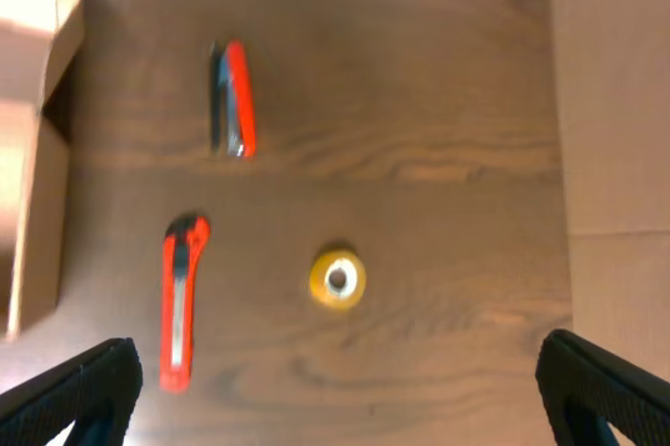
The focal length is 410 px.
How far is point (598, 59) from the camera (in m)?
0.526
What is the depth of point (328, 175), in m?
0.427
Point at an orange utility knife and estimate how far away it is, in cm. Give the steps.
Position in the image: (183, 244)
Edge pixels: (166, 389), (189, 214)
Size in pixels = sqrt((189 - 166)^2 + (389 - 214)^2) = 177 px
Actual size ≈ 15.3 cm
Depth = focal length * actual size / size in pixels = 410 * 15.3 / 177 = 35.4 cm
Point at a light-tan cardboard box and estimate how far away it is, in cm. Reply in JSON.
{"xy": [8, 39], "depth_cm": 30.2}
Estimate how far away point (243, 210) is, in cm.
39.0
